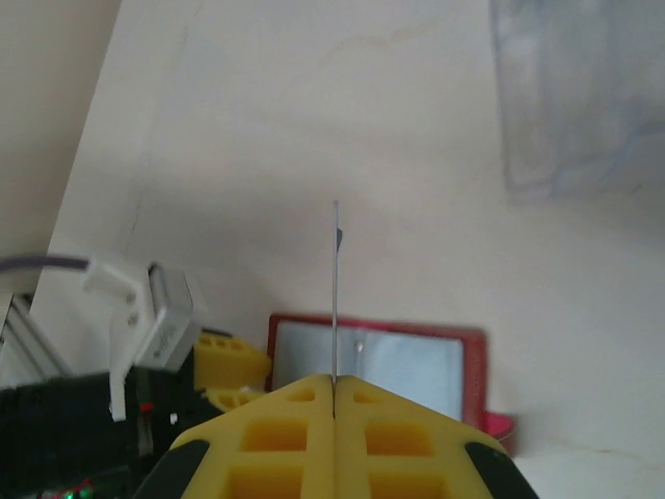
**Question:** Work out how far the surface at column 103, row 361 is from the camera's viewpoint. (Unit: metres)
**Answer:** 0.450

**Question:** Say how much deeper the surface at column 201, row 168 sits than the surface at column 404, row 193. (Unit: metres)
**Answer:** 0.127

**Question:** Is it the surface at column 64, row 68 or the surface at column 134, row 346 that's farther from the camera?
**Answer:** surface at column 64, row 68

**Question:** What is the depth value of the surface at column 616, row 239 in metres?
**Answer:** 0.195

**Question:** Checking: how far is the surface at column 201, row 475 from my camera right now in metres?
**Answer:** 0.056

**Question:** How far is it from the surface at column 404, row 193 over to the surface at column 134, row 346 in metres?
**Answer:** 0.179

